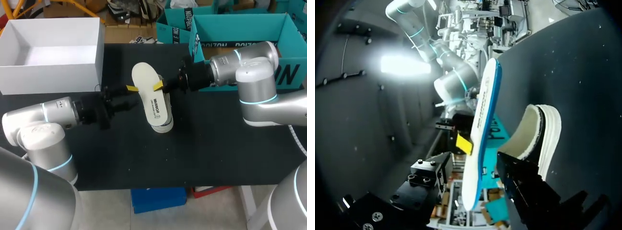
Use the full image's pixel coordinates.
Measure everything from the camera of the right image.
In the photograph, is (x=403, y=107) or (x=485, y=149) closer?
(x=485, y=149)

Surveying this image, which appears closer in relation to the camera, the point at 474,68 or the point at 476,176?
the point at 476,176

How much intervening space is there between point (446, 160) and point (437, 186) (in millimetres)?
29

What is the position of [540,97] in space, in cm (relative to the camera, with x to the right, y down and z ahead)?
(16.4, -4.2, 20.4)

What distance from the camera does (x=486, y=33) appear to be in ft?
9.898

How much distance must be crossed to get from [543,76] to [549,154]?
0.545 ft

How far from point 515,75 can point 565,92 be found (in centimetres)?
25.2

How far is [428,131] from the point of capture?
4.511 metres

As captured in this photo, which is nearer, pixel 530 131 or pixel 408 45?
pixel 530 131

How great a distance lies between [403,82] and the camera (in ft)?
9.645

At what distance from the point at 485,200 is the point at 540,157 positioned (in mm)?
2348

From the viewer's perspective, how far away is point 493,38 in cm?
248.4

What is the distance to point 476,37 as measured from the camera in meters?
3.433

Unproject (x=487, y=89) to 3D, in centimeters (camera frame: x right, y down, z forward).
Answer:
(2.3, -3.1, 12.7)

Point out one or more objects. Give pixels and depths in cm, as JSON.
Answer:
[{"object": "shoe", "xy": [540, 132], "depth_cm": 14.4}, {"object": "insole", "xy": [481, 128], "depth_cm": 12.5}]

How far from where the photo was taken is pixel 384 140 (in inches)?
84.58

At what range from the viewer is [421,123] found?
4.326 meters

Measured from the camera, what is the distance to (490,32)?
7.866 ft
